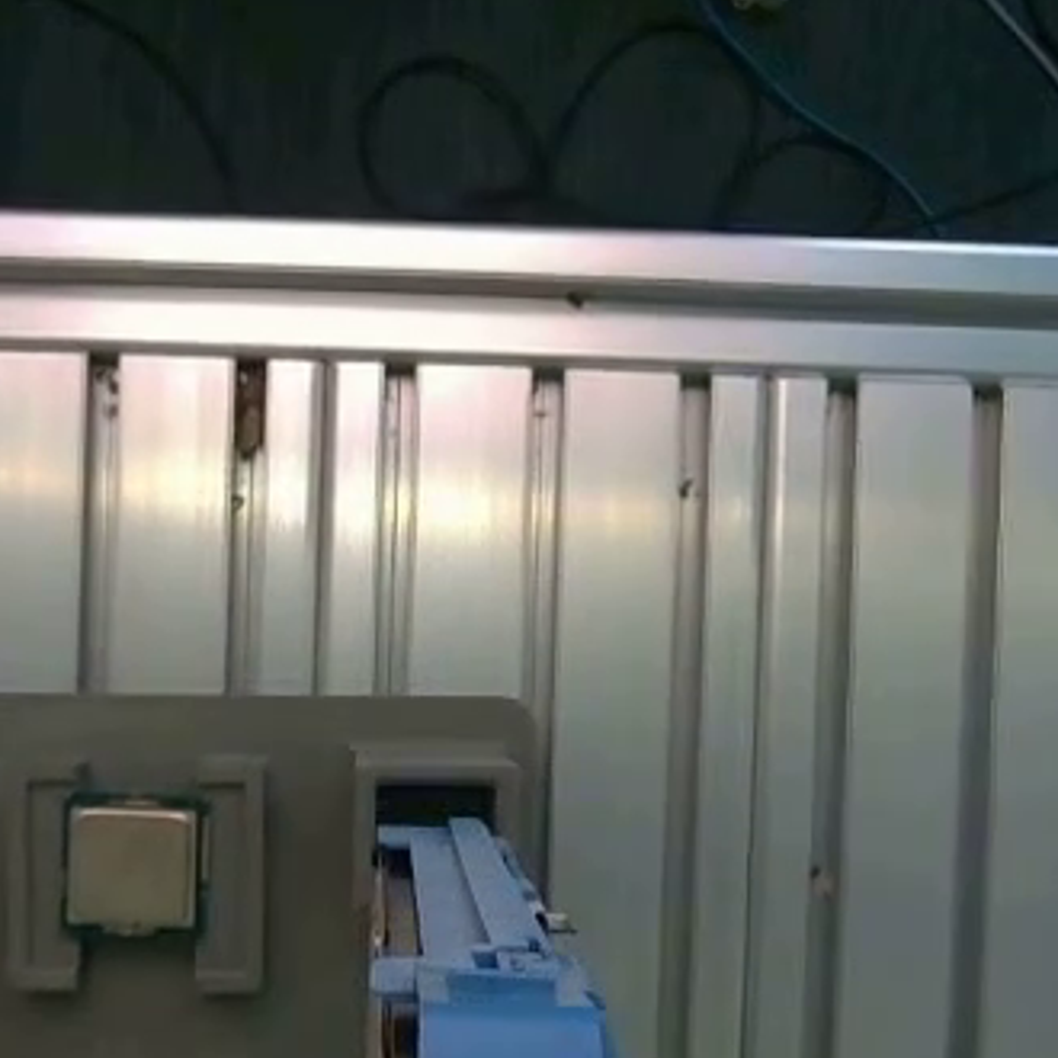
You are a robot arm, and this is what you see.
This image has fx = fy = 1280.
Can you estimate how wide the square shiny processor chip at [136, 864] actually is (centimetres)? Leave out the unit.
3.4
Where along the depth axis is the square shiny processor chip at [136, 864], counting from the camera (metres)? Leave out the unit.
0.321
